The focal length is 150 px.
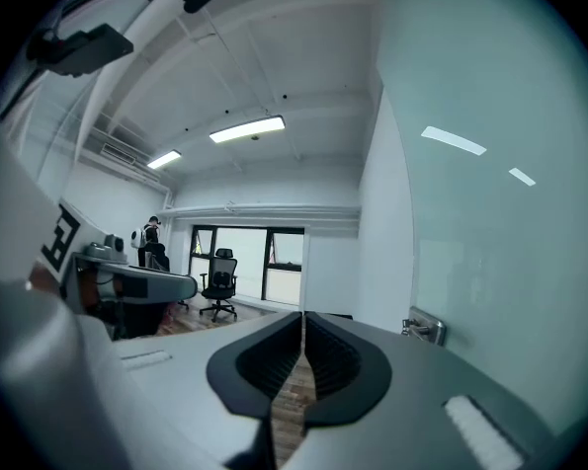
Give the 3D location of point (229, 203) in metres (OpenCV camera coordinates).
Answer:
(-1.244, -0.603, 2.761)

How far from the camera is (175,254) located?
3.560 metres

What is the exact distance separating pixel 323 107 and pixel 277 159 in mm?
1602

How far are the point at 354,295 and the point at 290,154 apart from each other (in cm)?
305.3

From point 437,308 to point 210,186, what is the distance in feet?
14.220

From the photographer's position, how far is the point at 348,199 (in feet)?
8.534

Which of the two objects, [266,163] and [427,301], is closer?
[427,301]

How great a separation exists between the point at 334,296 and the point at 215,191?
3.590m

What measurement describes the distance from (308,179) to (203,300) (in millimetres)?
3336

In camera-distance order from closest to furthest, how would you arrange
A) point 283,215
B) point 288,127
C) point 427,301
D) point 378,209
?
1. point 427,301
2. point 378,209
3. point 288,127
4. point 283,215

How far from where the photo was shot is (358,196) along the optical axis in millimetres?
2558

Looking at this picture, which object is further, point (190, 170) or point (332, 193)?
point (190, 170)

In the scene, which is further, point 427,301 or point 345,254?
point 345,254

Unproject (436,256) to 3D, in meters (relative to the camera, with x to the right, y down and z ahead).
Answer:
(0.393, 0.057, 0.310)

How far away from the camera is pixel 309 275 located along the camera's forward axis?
2745 millimetres

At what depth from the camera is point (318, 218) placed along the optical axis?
276.3 centimetres

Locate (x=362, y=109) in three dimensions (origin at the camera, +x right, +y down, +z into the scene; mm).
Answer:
(904, -1746, 1577)

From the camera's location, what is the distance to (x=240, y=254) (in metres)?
3.410

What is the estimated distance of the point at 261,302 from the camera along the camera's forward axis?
9.888ft

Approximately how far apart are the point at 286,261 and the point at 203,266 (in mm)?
2268

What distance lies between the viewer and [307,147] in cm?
264.0

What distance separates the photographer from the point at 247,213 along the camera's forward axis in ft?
10.296

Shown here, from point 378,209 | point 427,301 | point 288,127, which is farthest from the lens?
point 288,127
